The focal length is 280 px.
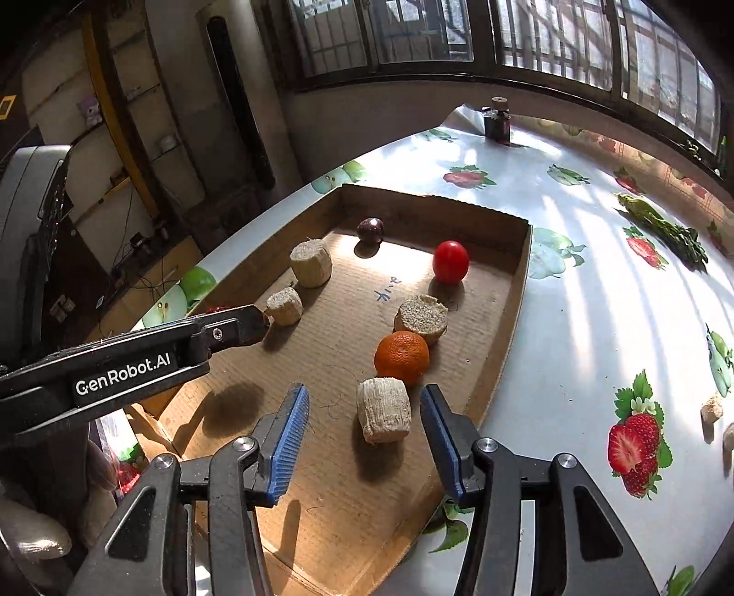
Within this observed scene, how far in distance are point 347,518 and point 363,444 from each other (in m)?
0.044

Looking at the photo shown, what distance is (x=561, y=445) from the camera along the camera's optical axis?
121 mm

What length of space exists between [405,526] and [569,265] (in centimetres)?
24.8

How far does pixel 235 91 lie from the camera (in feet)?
3.721

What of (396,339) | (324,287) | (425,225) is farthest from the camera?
(425,225)

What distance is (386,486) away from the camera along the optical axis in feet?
0.423

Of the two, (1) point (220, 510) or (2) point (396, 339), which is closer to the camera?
(1) point (220, 510)

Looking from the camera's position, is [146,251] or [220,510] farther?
[146,251]

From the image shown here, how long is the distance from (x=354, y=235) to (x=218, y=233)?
1.411 meters

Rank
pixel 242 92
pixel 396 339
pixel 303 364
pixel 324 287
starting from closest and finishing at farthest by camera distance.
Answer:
pixel 396 339 → pixel 303 364 → pixel 324 287 → pixel 242 92

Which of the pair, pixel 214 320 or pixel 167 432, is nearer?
pixel 214 320

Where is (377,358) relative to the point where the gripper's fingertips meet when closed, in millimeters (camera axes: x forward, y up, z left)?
(27, 13, -7)

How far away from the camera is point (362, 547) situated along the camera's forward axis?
0.109 meters

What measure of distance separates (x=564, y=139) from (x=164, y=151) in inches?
76.20

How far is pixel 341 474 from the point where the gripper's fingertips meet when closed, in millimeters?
51

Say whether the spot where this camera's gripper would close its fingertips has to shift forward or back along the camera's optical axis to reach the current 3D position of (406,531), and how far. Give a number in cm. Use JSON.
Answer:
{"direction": "back", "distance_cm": 3.1}

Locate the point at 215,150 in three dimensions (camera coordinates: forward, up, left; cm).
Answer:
(140.4, 107.2, 95.0)

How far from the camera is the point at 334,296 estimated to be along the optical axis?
22.1 cm

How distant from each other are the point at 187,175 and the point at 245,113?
1.754 ft

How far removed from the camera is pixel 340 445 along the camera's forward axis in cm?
14.7

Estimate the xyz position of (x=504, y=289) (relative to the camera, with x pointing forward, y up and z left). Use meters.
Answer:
(0.201, 0.022, -0.111)

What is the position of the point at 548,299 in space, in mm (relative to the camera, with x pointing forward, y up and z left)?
(188, 14, -147)

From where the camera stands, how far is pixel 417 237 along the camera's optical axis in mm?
252

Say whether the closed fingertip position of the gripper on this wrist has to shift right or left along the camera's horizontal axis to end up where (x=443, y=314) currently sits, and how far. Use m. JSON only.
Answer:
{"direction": "right", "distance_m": 0.049}

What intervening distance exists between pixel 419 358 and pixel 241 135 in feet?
6.193

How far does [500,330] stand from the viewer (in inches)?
6.72

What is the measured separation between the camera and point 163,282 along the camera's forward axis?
129.4 cm
